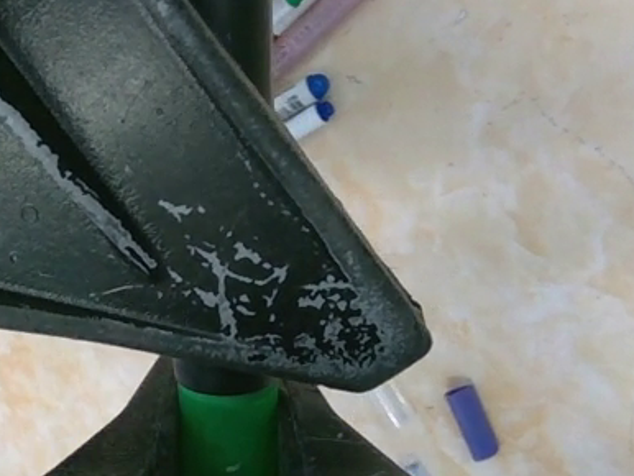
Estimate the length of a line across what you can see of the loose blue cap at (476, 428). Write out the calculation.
Real size ≈ 3.1 cm
Endpoints: (457, 387), (489, 456)
Apparent size = sqrt((489 - 457)^2 + (456 - 387)^2) = 76 px
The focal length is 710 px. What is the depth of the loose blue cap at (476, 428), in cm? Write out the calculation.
Distance = focal length * real size / apparent size = 710 * 3.1 / 76 = 29.0 cm
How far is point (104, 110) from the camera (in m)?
0.087
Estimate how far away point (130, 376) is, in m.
0.461
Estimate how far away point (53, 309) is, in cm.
9.3
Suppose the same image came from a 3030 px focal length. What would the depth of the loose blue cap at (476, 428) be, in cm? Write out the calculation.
Distance = focal length * real size / apparent size = 3030 * 3.1 / 76 = 123.6 cm
